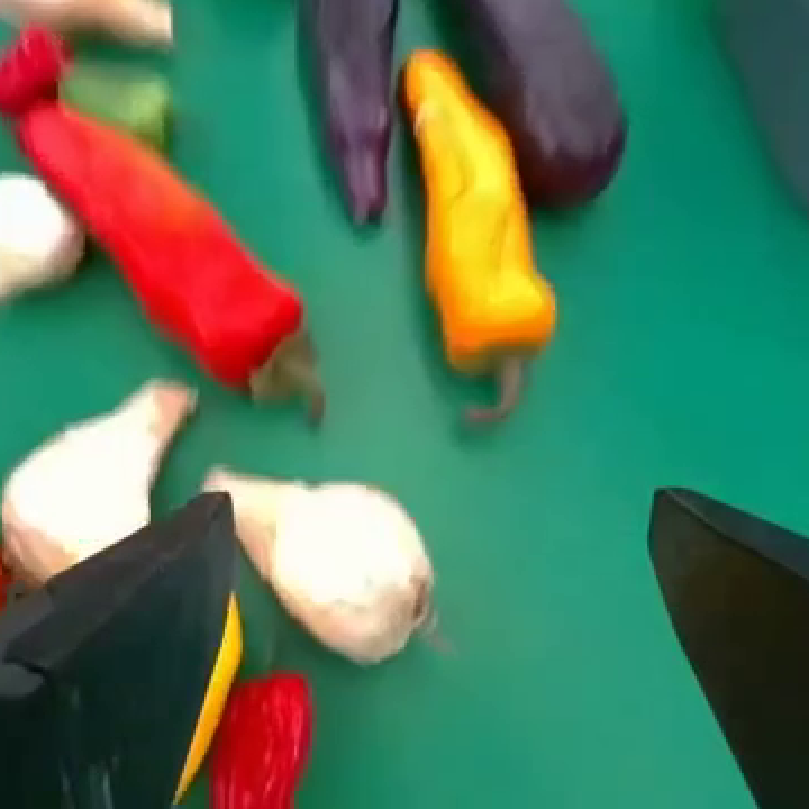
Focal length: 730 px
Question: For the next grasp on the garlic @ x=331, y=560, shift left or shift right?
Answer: left

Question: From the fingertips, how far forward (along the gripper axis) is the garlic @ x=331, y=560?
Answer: 6.0 centimetres

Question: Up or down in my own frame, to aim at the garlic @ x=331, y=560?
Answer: down

